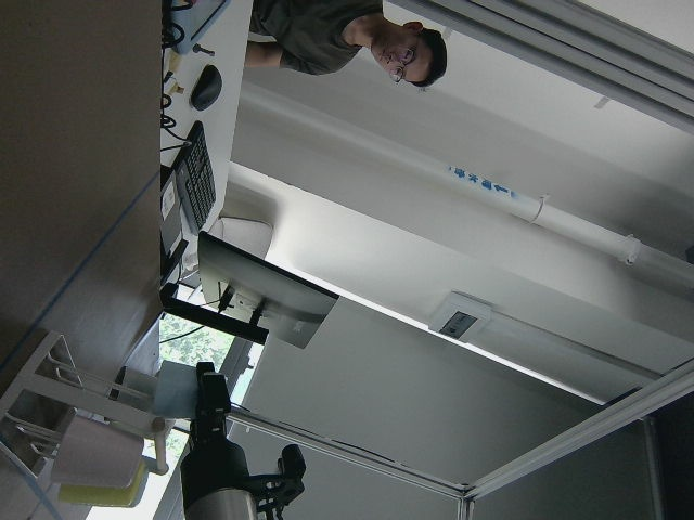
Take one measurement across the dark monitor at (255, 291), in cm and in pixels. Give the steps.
True size ≈ 31.2 cm
Edges: (199, 265), (321, 323)
Size in pixels = √((321 - 199)² + (323 - 265)²) = 135 px
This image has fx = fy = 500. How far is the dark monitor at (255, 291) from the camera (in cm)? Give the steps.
Depth = focal length · true size / size in pixels = 500 · 31.2 / 135 = 115.6 cm
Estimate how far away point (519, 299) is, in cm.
260.5
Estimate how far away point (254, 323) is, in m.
1.259
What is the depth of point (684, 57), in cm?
46.9
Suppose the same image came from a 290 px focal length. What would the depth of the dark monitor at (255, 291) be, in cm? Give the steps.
Depth = focal length · true size / size in pixels = 290 · 31.2 / 135 = 67.0 cm
